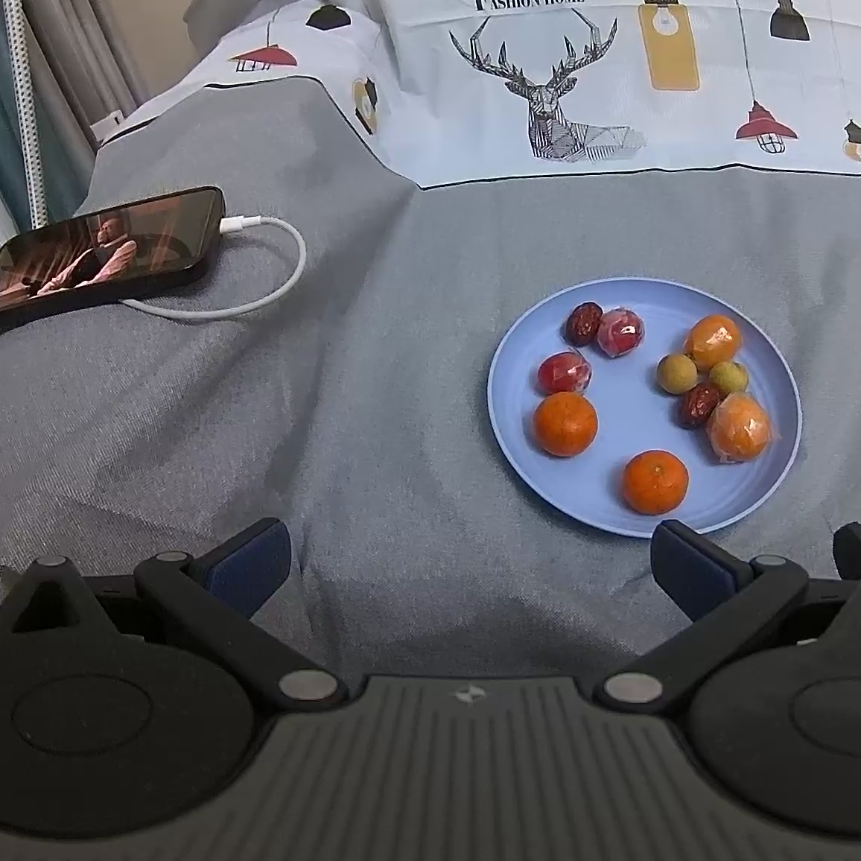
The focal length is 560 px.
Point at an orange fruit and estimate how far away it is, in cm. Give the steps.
Location: (657, 476)
Opposite edges: (655, 450), (655, 515)
Size in pixels = 515 − 450 = 65 px
Actual size ≈ 3.6 cm
Depth = focal length × actual size ÷ size in pixels = 560 × 3.6 ÷ 65 = 31.0 cm
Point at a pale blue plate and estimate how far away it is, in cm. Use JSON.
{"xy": [636, 415], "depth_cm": 34.8}
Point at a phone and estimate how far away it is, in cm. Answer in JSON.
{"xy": [135, 250], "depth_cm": 24.8}
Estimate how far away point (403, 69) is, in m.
0.57
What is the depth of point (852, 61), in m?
0.49
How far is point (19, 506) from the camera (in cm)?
15.4
